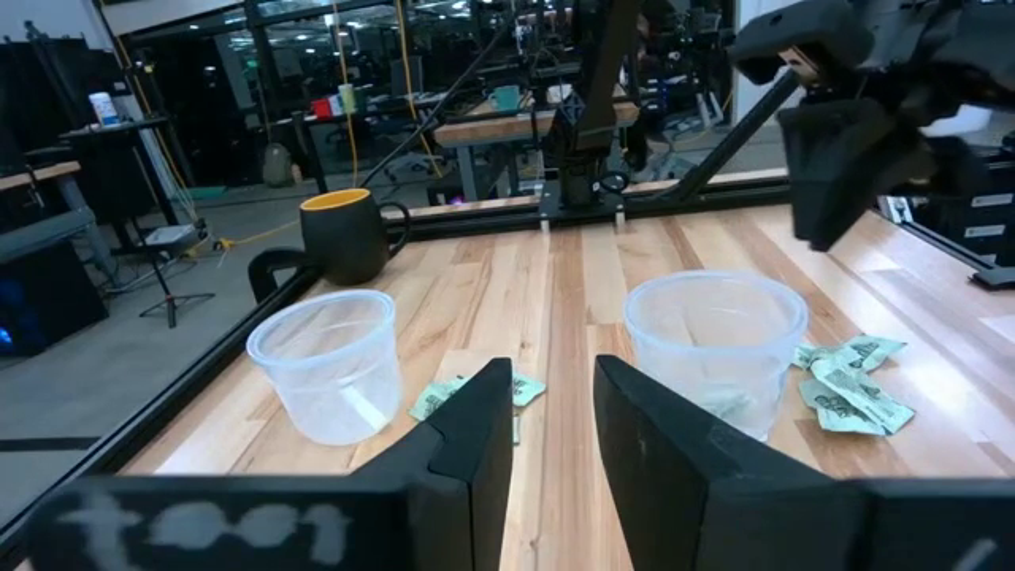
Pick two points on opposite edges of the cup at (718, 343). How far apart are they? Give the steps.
Real size ≈ 9.3 cm
Edges: (625, 312), (787, 367)
Size in the image = √((787 - 625)² + (367 - 312)²) = 171 px
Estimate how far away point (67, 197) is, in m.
3.300
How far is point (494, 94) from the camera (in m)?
2.142
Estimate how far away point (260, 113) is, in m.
4.779
